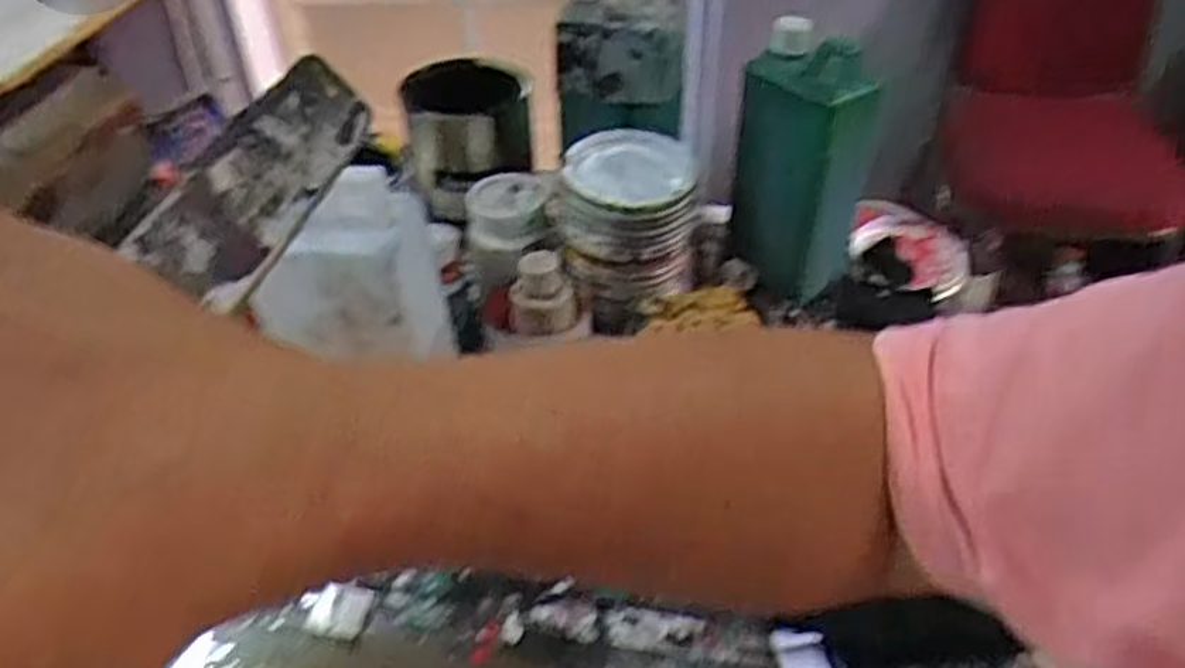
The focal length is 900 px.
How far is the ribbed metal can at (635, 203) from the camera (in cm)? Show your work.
Edges: (626, 128), (626, 300)
Real span ≈ 13.3 cm
Span in the image = 300 − 128 = 172 px
Depth = focal length × real span ÷ span in the image = 900 × 13.3 ÷ 172 = 69.6 cm
